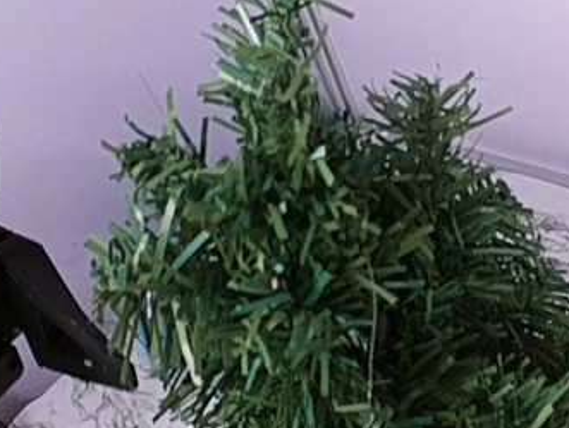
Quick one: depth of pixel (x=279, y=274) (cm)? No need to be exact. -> 14 cm
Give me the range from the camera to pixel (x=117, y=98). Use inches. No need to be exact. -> 30 in
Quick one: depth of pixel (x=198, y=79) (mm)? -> 826 mm
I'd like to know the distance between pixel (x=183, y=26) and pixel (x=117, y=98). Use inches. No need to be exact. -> 5 in
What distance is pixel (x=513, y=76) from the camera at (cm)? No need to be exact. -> 66 cm
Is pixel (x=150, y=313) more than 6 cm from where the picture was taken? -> Yes
